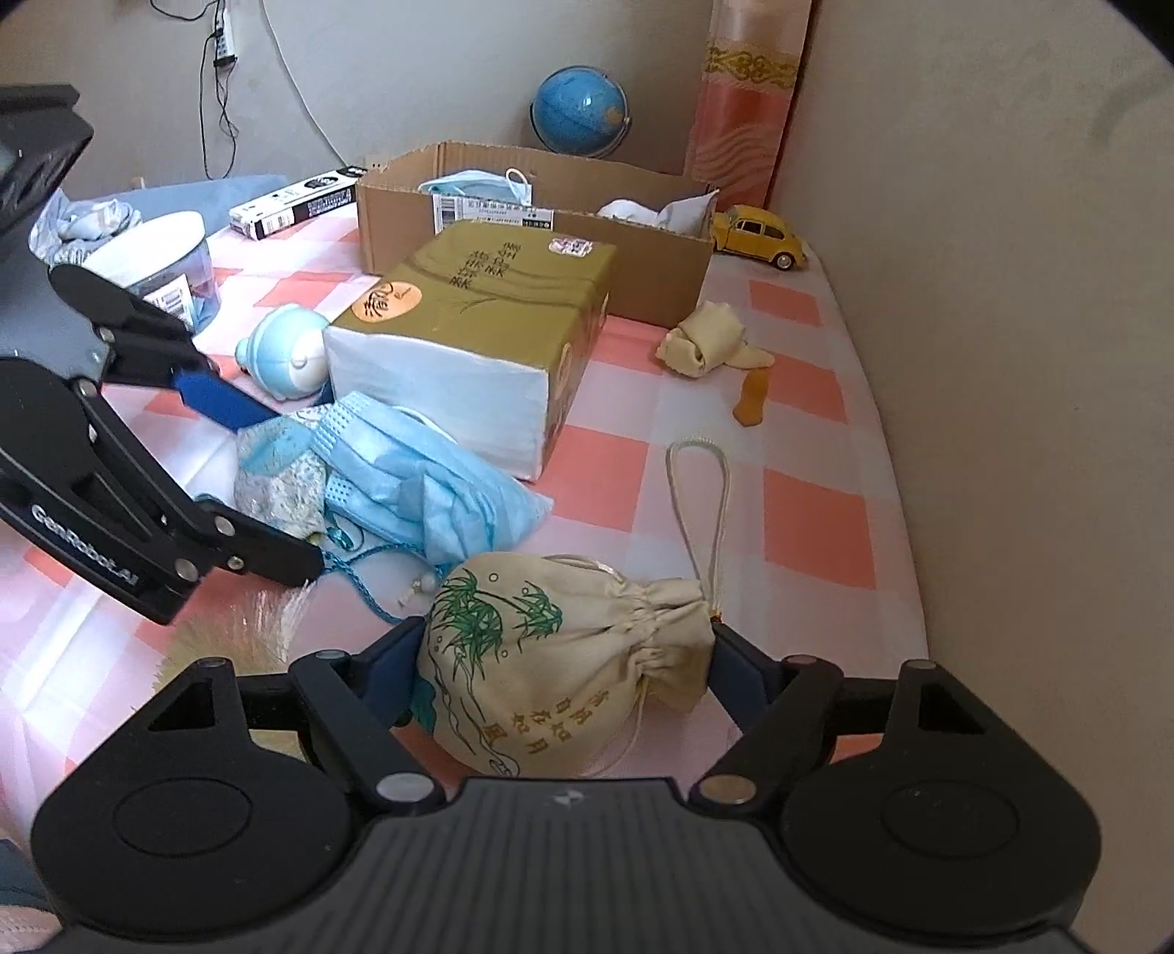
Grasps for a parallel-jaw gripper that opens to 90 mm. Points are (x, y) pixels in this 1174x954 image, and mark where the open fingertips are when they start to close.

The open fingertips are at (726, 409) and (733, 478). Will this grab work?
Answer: No

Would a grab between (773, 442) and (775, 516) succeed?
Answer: No

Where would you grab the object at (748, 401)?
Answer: [[710, 390], [786, 424]]

